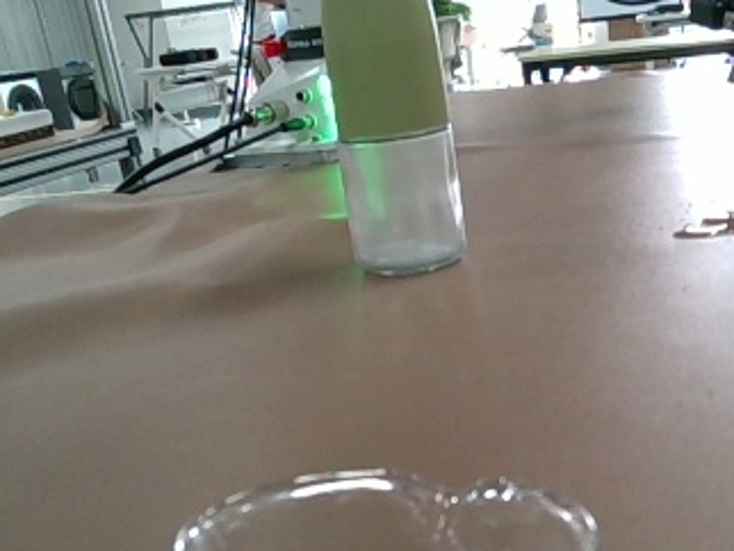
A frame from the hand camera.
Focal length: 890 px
Which would the camera see as farther away: the point at x=675, y=283 or the point at x=370, y=114? Use a full sentence. Between the point at x=675, y=283 and the point at x=370, y=114, the greater distance from the camera belongs to the point at x=370, y=114.
Which would the camera see as farther away: the point at x=472, y=479 or the point at x=96, y=401? Use a full sentence. Between the point at x=472, y=479 and the point at x=96, y=401, the greater distance from the camera belongs to the point at x=96, y=401.
Which would the camera see as farther away: the point at x=726, y=424 or the point at x=320, y=326? Use a full sentence. Between the point at x=726, y=424 and the point at x=320, y=326, the greater distance from the camera belongs to the point at x=320, y=326.
